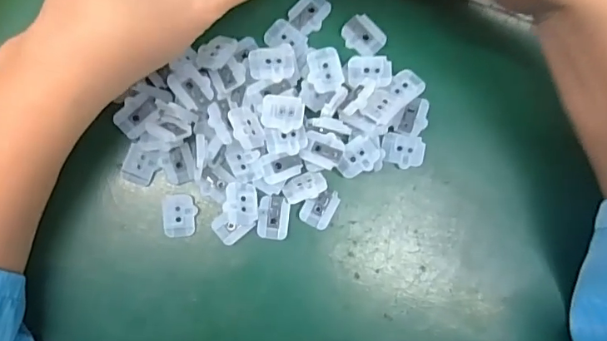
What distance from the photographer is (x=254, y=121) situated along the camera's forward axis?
0.228 meters

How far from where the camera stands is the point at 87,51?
174mm

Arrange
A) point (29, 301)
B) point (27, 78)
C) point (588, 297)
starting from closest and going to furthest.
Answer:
point (27, 78)
point (29, 301)
point (588, 297)

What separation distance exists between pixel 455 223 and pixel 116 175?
17.5 cm

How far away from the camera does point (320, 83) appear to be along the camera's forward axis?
0.238 m

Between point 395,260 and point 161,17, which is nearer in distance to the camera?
point 161,17

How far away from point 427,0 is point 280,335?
0.197m

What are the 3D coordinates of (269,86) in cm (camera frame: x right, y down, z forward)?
(-1.7, -4.1, 23.0)

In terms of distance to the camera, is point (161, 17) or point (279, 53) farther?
point (279, 53)

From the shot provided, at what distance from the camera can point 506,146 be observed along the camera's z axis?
270 mm

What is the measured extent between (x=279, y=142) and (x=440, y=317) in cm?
12.2

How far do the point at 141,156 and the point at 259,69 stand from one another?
0.241 ft

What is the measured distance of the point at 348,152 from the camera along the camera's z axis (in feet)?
0.785

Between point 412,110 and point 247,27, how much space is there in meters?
0.096

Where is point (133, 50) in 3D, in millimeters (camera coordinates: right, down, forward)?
(-67, -47, 182)

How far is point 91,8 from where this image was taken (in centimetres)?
17.1

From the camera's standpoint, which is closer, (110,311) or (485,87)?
(110,311)

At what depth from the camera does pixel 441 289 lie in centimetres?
25.1

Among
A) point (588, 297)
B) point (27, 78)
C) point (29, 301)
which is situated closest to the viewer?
point (27, 78)

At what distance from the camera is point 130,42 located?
0.179 metres

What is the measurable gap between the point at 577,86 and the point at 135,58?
18.1cm

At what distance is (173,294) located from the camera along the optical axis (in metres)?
0.239

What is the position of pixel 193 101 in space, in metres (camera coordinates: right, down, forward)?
(-0.053, -0.034, 0.227)
